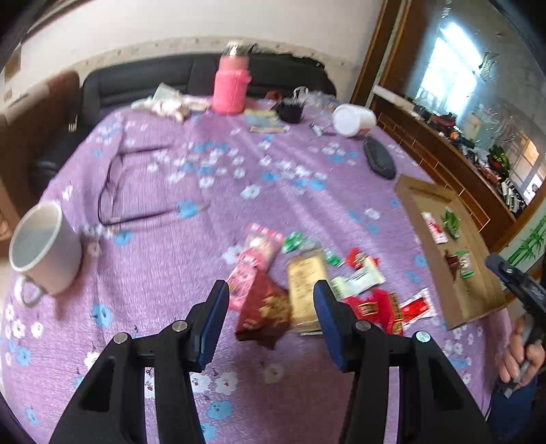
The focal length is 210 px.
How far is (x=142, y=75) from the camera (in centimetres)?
85.6

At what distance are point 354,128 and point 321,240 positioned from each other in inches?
14.43

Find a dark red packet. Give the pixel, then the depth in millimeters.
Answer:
(264, 309), 149 millimeters

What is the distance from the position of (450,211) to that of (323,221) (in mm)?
305

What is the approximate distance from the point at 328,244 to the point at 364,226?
0.245 feet

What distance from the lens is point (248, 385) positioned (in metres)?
0.137

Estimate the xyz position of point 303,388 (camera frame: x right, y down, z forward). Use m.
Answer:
(0.027, 0.135, 0.141)

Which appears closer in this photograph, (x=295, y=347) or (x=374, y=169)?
(x=295, y=347)

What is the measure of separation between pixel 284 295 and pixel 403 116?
1.329 meters

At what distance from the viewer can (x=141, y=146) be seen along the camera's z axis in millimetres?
309

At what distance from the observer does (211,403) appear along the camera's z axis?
12.0 cm

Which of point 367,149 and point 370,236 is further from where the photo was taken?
point 367,149

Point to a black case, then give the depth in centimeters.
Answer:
(379, 162), 37.3 centimeters

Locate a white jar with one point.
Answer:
[353, 120]

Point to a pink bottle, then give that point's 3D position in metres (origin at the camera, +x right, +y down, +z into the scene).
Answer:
(230, 82), at (-0.092, -0.332, 0.382)

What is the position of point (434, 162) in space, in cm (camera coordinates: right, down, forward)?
(85.0, -35.5, 80.8)

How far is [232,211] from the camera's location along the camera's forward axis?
25.0cm

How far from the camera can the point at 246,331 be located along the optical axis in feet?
0.453

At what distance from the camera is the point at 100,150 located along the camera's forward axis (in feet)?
0.907

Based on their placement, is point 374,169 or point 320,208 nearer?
point 320,208

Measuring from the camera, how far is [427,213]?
331mm

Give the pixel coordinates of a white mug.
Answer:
[43, 248]
